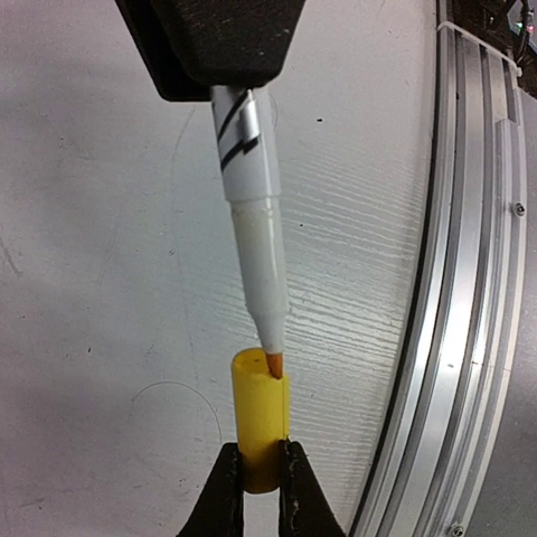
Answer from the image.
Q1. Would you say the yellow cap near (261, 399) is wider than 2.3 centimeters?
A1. No

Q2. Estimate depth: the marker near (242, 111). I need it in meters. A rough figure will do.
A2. 0.06 meters

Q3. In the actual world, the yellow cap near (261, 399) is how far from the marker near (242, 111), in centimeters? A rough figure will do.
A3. 6 centimeters

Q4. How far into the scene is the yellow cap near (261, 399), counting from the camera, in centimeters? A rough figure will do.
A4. 8 centimeters

